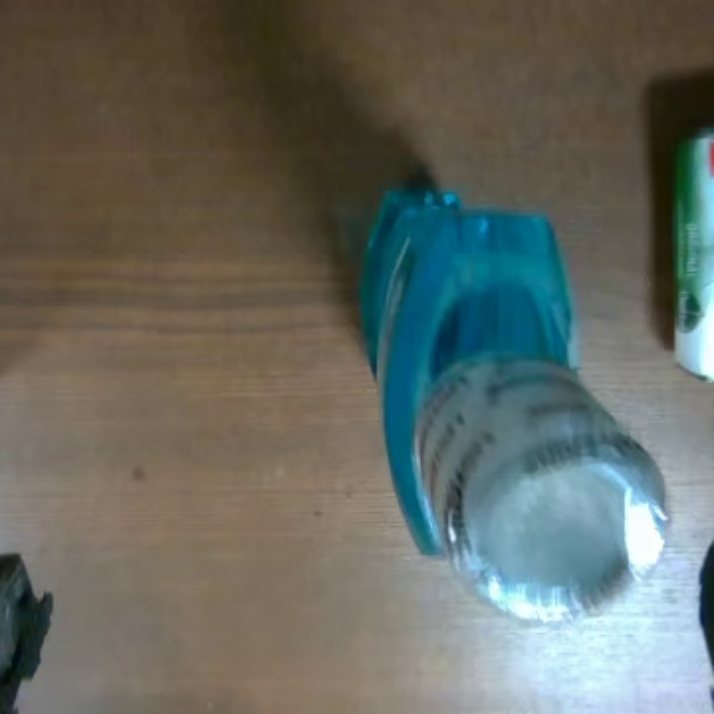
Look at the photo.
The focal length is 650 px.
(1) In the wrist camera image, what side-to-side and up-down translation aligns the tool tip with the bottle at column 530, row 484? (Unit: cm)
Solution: right: 2.5, up: 2.0
